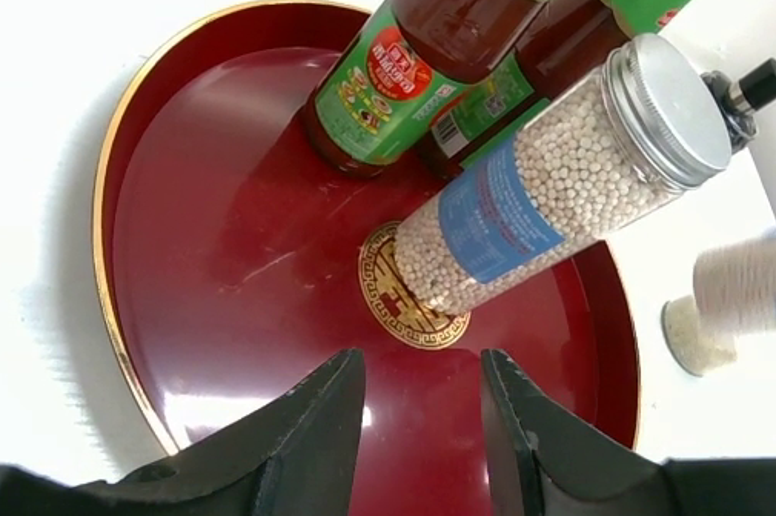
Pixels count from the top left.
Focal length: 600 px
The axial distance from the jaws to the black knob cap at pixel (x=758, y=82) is 11 inches.
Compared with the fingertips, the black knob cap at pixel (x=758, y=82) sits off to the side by 8 inches to the right.
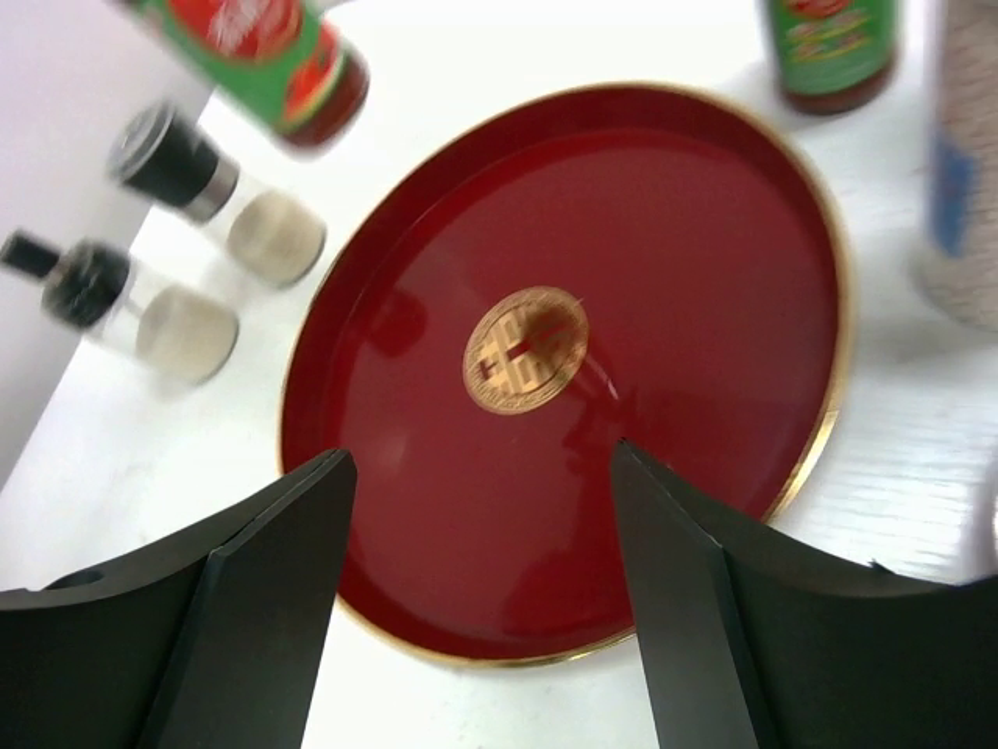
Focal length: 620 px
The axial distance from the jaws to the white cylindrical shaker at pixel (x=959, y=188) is 3 inches.
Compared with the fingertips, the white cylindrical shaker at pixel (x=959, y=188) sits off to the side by 5 inches to the right.
